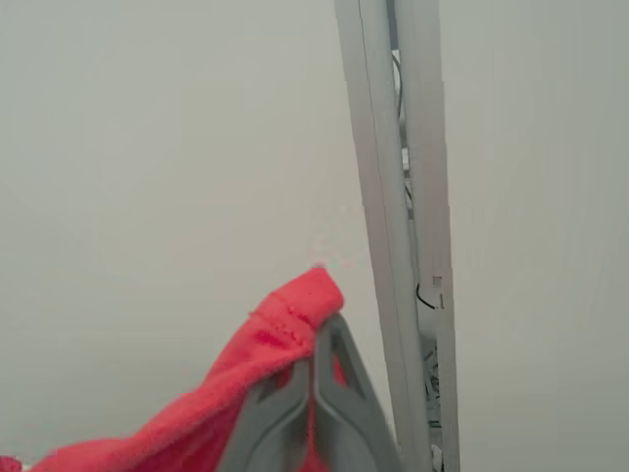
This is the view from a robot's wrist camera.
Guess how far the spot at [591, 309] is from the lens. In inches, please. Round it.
About 14 inches
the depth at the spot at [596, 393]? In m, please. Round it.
About 0.39 metres
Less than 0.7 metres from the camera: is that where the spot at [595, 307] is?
Yes
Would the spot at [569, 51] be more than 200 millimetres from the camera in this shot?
Yes
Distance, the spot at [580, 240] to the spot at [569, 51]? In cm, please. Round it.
About 13 centimetres
